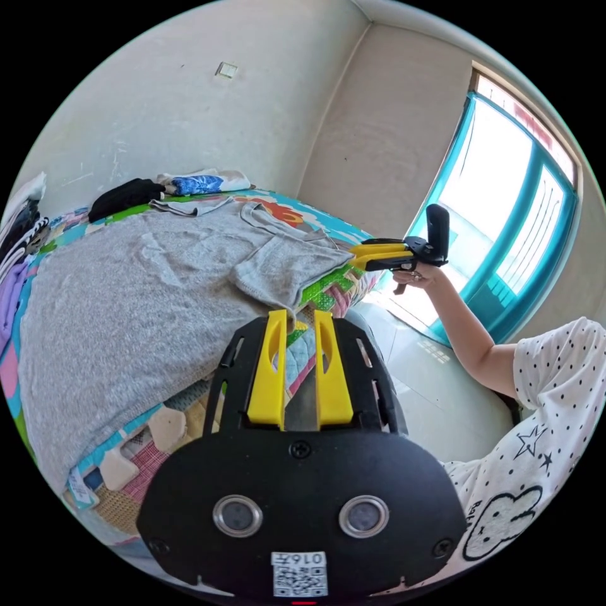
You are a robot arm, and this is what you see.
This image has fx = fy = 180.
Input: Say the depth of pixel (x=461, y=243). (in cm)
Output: Approx. 129.5 centimeters
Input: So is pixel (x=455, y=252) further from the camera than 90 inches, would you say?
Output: No
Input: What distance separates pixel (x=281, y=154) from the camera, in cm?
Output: Approx. 113.3 centimeters
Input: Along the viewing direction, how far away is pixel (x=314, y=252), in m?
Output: Approx. 0.357 meters
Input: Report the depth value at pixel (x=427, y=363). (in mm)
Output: Approx. 1309 millimeters
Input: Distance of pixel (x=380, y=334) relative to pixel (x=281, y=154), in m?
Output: Approx. 1.743 meters
